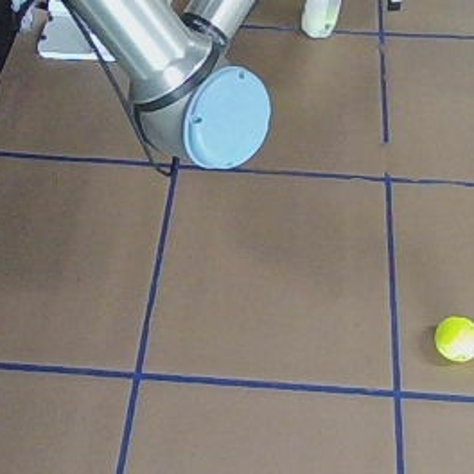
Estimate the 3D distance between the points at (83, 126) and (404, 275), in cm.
68.2
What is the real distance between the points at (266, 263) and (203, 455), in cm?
32.7
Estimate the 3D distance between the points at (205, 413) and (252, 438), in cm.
7.9
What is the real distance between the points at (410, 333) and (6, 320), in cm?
65.4
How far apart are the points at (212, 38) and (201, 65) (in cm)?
18.2
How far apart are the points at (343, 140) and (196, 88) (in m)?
0.625
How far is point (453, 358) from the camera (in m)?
1.014
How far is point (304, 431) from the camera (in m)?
0.978
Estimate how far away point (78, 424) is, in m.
0.981
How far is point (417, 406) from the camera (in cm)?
99.5
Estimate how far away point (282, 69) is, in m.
1.407
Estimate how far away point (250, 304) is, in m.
1.093
